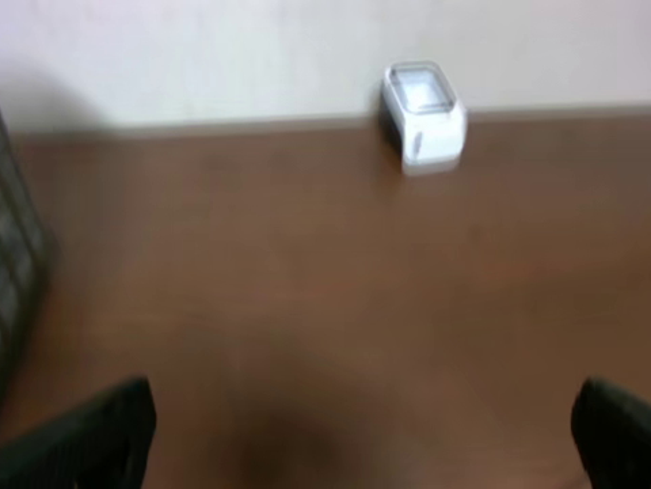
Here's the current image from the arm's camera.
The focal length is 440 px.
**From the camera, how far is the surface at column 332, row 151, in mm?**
Looks like 610 millimetres.

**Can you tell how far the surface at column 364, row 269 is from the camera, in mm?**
Its depth is about 443 millimetres.

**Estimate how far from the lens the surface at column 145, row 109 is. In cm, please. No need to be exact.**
Estimated at 61 centimetres.

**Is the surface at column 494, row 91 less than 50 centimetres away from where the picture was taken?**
nope

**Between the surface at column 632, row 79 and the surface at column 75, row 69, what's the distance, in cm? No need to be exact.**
84 centimetres or so.

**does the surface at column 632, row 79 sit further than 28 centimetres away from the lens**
yep

